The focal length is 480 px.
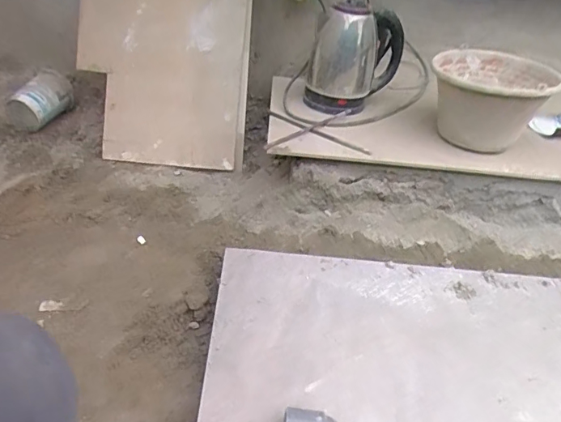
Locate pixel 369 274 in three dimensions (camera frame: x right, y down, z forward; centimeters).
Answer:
(15.5, 11.2, 84.5)

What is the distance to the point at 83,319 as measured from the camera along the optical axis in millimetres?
763

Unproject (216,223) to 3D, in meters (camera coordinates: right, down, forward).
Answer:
(-0.138, 0.026, 1.031)

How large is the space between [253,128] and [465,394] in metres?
0.954

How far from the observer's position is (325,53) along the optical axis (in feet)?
3.750

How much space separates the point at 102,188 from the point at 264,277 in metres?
0.476

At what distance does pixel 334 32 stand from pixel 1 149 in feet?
2.633

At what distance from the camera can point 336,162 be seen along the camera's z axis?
3.311 ft

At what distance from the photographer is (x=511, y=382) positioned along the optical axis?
68.9 centimetres

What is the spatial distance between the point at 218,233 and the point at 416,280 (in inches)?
15.87

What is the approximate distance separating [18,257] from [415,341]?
2.274 ft

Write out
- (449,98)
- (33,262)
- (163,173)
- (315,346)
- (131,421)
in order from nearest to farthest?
(131,421) → (315,346) → (33,262) → (449,98) → (163,173)

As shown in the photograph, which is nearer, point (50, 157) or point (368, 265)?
point (368, 265)

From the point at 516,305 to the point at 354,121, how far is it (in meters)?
0.528

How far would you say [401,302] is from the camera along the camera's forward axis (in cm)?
80.3

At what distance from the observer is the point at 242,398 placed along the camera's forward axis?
2.034 ft

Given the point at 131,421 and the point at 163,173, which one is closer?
the point at 131,421

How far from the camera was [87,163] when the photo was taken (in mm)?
1122

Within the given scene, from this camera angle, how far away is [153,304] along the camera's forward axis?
804mm

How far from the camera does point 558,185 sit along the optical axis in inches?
40.44

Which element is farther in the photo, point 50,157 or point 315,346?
point 50,157

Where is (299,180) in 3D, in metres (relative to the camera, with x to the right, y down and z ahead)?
(0.039, -0.064, 1.014)

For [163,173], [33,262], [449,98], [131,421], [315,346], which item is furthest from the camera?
[163,173]
